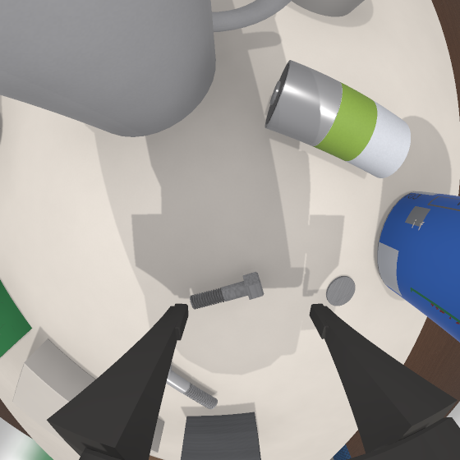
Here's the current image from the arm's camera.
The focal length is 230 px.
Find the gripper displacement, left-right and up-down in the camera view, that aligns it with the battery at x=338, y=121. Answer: 0.031 m to the right and 0.087 m up, roughly.
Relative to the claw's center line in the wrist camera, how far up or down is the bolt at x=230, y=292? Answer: Moving 0.010 m up aligns it.
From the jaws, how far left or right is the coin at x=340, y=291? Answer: 0.054 m to the right or so.
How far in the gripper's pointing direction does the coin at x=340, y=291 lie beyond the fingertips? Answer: I'd say 0.012 m.
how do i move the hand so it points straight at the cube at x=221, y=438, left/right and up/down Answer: You'd go 0.016 m to the left and 0.114 m down.
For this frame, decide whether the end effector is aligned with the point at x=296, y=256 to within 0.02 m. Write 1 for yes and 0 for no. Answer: 0
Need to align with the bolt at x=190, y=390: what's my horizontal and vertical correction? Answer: 0.036 m to the left and 0.067 m down.
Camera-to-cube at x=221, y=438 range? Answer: It's 0.121 m away.
